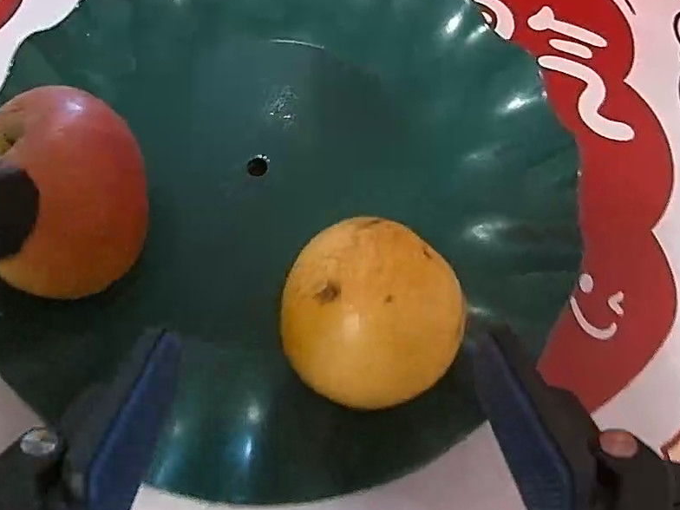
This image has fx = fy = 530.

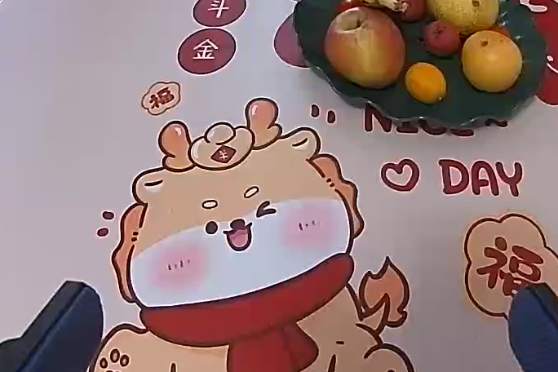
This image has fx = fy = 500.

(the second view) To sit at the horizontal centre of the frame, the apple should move left.
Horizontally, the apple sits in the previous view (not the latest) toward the left.
